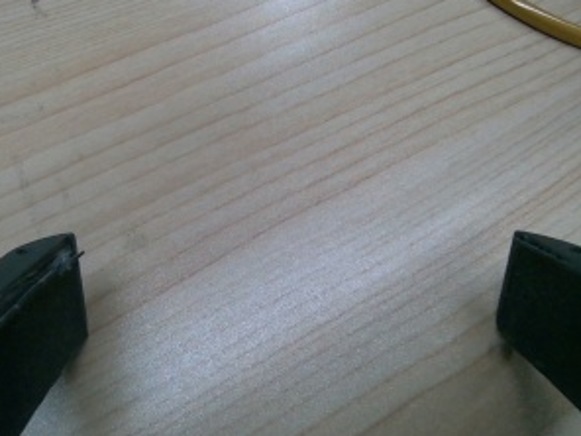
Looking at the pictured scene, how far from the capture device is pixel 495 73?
191 millimetres

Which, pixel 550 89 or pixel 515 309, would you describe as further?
pixel 550 89

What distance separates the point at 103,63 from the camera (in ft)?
0.56

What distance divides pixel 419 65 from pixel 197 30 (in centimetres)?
9.6

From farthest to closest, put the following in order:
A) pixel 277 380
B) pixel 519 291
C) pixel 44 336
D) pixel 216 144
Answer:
1. pixel 216 144
2. pixel 277 380
3. pixel 519 291
4. pixel 44 336

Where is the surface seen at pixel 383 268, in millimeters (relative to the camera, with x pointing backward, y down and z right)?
(-146, 17, 31)

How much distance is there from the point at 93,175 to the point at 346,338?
4.09 inches

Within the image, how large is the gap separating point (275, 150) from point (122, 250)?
0.218 feet

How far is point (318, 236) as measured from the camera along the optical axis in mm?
148

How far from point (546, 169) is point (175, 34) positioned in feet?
0.52

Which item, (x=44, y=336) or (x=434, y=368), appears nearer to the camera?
(x=44, y=336)

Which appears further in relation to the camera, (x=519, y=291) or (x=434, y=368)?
(x=434, y=368)

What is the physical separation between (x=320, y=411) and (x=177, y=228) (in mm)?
73

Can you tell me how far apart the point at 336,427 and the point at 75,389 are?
77 millimetres

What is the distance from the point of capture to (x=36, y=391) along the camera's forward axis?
2.93 inches

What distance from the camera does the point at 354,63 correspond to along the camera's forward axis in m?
0.18

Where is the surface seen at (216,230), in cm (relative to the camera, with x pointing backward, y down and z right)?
(-14.5, 0.4, -2.6)

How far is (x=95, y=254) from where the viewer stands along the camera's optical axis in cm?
13.6

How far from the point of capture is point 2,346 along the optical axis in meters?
0.07

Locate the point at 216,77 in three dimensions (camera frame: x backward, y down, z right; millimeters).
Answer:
(-173, -57, -30)

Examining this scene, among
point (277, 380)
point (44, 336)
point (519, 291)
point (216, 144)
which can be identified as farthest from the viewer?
point (216, 144)

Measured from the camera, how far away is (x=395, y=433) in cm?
12.5

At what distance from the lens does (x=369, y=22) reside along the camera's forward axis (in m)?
0.20
